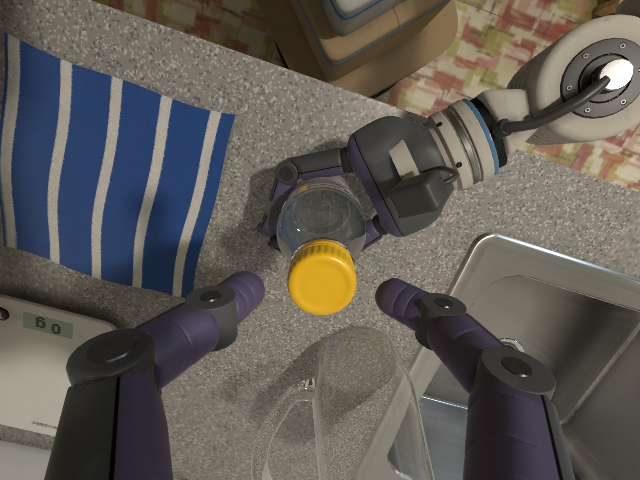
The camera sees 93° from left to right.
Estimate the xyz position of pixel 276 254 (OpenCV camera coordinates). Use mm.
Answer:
(-52, 17, 364)

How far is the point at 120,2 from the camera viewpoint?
104.5 centimetres

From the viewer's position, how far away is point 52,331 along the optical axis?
382mm

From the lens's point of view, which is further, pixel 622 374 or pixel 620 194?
pixel 622 374

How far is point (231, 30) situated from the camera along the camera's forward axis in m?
1.068

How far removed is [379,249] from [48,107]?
38.2 cm

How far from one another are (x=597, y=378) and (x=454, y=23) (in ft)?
3.179

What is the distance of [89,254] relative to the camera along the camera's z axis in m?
0.366

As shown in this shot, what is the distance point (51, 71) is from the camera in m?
0.301

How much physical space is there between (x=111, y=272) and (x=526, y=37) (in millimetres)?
1412

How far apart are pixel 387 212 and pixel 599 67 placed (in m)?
0.138

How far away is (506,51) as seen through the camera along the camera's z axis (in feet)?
3.546

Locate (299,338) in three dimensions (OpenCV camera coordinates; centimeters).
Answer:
(-2.7, 13.0, 40.3)

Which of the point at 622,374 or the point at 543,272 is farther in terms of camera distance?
the point at 622,374

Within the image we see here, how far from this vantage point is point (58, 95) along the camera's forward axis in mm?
309

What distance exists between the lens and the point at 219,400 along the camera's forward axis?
440 millimetres

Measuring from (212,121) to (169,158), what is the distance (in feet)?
0.207

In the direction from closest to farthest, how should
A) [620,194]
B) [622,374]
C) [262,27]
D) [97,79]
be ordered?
[97,79] < [620,194] < [622,374] < [262,27]

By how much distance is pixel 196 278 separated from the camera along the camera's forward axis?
37.6 cm

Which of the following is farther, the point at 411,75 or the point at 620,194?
the point at 411,75

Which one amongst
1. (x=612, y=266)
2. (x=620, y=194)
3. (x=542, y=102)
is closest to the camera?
(x=542, y=102)

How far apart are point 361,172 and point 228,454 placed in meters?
0.491

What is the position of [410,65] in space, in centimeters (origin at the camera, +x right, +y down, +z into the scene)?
(27.4, -52.9, 92.4)
